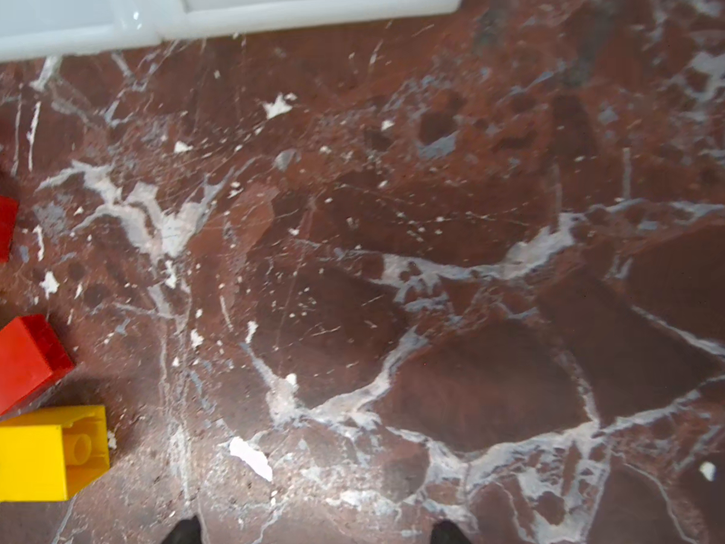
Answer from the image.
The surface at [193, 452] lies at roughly 0.19 m from the camera.
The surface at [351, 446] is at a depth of 0.19 m.
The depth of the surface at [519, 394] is 0.19 m.
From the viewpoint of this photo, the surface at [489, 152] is 0.19 m away.
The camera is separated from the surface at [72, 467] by 0.16 m.
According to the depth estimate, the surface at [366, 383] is 0.19 m from the camera.
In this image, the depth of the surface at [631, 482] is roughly 0.19 m.
